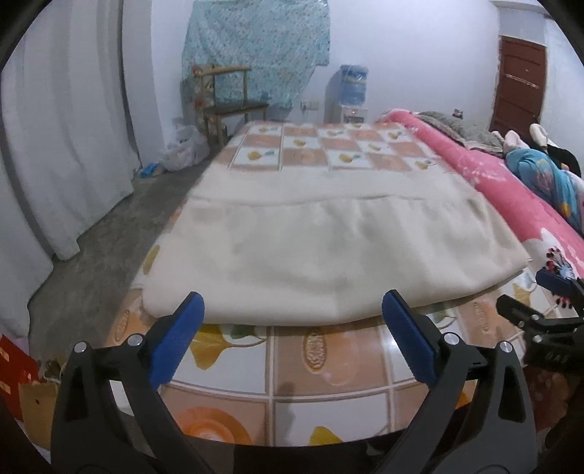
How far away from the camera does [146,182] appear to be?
1.39 m

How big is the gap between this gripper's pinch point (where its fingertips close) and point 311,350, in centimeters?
8.2

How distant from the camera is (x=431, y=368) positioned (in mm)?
56

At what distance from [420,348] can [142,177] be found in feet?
6.32

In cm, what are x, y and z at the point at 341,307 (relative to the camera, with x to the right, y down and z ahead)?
(4.3, 6.8, 19.1)

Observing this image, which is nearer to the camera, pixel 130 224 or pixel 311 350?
pixel 311 350

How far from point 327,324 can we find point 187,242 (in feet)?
0.59

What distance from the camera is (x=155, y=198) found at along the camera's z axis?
1.22 meters

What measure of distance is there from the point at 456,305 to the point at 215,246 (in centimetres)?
29.0

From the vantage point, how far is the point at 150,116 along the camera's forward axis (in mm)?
1315

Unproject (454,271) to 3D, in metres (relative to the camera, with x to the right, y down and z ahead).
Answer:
(0.191, 0.046, 0.212)

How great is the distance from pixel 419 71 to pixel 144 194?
2.68 metres

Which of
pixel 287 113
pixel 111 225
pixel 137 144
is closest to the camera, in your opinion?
pixel 111 225

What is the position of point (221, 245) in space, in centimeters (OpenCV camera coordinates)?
(-8.3, 1.5, 24.8)

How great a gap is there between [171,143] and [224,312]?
181.4 centimetres

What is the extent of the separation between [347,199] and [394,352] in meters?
0.20

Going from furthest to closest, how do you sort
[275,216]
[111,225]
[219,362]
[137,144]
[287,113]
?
1. [287,113]
2. [137,144]
3. [111,225]
4. [275,216]
5. [219,362]

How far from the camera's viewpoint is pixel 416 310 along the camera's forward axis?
199mm

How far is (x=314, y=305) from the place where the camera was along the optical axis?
0.20 m

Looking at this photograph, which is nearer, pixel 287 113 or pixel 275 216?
pixel 275 216

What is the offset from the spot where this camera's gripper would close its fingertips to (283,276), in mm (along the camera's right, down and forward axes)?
(-10, 9, 91)

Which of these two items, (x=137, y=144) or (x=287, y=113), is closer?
(x=137, y=144)

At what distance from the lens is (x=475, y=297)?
0.20 metres

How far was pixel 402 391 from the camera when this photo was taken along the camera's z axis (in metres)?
0.14

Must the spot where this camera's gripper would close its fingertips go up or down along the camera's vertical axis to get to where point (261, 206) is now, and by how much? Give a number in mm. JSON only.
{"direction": "up", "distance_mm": 70}

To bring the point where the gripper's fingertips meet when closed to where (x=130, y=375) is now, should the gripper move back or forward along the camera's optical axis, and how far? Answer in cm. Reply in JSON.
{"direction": "back", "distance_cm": 8.7}

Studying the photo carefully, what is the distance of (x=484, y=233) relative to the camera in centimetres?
26.3
